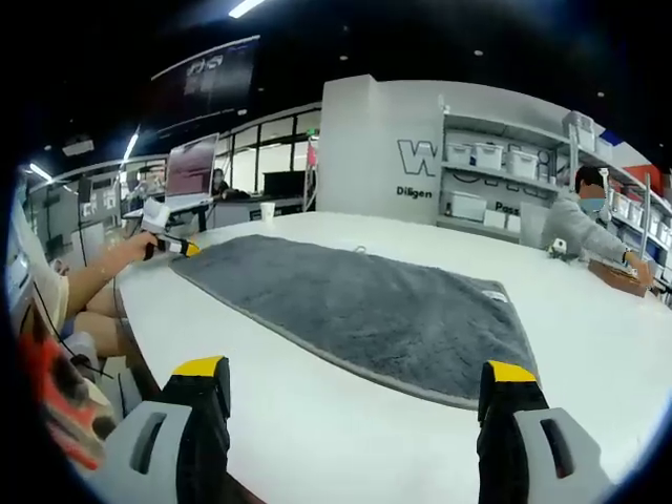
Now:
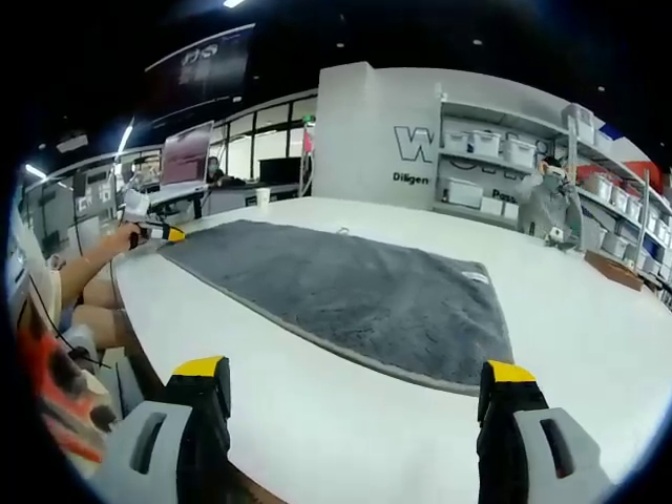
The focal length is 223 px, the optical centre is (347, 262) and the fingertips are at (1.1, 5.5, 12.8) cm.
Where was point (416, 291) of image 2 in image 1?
[441, 312]
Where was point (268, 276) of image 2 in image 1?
[291, 297]
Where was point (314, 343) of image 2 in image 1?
[350, 371]
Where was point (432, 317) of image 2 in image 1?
[461, 338]
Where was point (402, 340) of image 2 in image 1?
[436, 364]
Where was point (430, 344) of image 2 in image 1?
[465, 368]
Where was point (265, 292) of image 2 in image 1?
[290, 314]
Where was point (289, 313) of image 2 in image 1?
[321, 340]
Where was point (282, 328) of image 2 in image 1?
[317, 356]
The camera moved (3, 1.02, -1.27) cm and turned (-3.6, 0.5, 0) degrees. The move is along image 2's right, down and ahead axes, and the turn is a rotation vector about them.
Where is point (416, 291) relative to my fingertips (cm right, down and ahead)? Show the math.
In image 1: (441, 312)
Lens distortion: too large to triangulate
Depth by eye: about 30.5 cm
Right of the camera: about 9.7 cm
Down from the camera: about 4.2 cm
From the fingertips = (right, down, depth) - fingertips = (9.7, 4.2, 30.5) - (1.1, 5.5, 12.8) = (8.6, -1.3, 17.7) cm
Between the fingers? no
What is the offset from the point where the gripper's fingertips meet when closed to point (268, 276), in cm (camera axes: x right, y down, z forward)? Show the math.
In image 1: (291, 297)
Lens distortion: too large to triangulate
Depth by eye: about 32.3 cm
Right of the camera: about -12.1 cm
Down from the camera: about 2.2 cm
From the fingertips = (right, down, depth) - fingertips = (-12.1, 2.2, 32.3) - (1.1, 5.5, 12.8) = (-13.2, -3.3, 19.5) cm
Between the fingers? no
